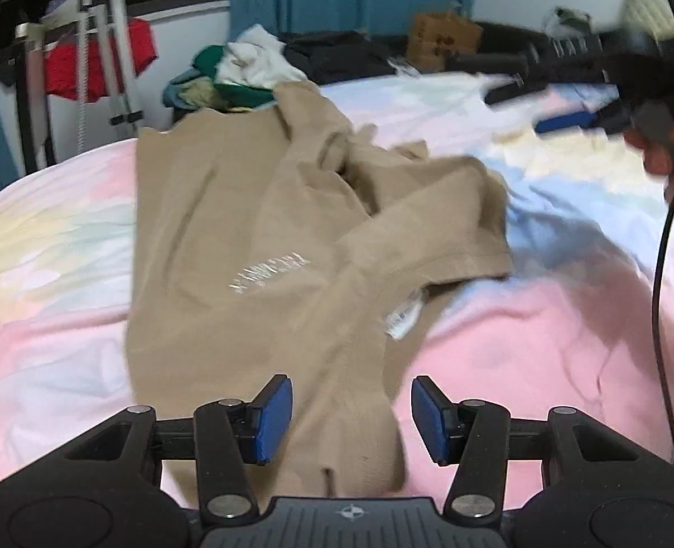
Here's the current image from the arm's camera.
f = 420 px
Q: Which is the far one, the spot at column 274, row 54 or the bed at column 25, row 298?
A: The spot at column 274, row 54.
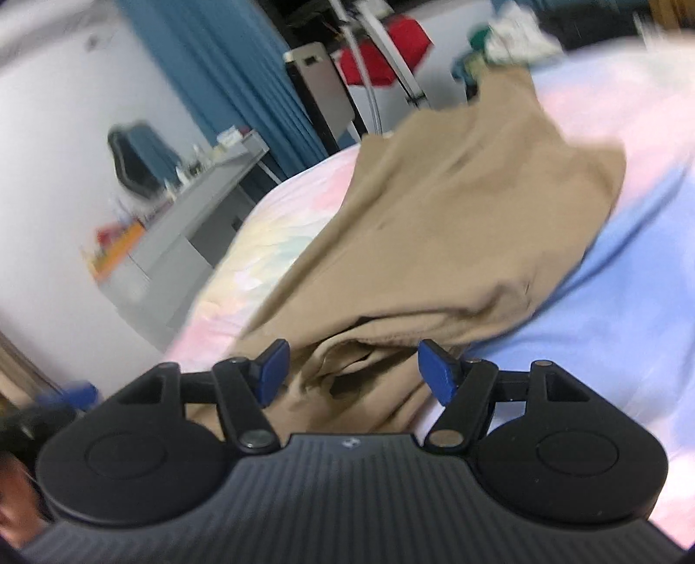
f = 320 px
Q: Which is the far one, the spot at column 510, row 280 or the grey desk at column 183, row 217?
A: The grey desk at column 183, row 217.
